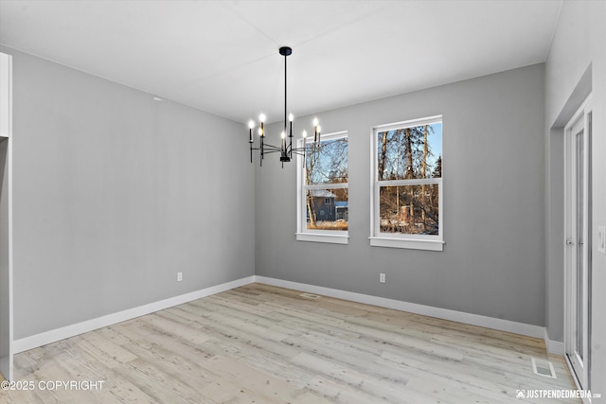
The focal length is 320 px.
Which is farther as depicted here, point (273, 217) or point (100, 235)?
point (273, 217)

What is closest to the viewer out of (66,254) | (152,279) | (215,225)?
(66,254)

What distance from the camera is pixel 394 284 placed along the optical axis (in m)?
3.97

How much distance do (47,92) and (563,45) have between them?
4342 millimetres

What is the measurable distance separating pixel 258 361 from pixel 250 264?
276 cm

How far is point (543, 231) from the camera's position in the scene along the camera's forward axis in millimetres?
3068

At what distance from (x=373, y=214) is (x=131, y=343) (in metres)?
3.10

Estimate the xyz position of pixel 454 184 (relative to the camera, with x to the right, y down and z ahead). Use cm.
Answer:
(172, -19, 359)

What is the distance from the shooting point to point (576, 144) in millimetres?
2494

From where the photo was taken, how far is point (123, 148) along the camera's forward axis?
3.65m

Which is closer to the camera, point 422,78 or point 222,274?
point 422,78

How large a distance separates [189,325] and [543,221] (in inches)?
149

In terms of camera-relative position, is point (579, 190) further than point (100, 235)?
No

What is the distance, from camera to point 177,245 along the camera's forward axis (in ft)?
13.9

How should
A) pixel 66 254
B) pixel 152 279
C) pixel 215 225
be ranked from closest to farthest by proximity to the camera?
pixel 66 254
pixel 152 279
pixel 215 225

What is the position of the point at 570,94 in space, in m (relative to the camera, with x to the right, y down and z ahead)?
(1.70, -0.69, 2.01)

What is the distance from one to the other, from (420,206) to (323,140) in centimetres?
174

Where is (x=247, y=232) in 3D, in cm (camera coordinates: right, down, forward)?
(-93, 51, 532)

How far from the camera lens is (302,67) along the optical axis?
10.6 ft

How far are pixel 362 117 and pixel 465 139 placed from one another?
1336 mm

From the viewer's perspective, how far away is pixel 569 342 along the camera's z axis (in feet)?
8.63

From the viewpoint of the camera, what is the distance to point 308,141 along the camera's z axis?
486 cm

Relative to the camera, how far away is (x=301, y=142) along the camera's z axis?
16.3ft
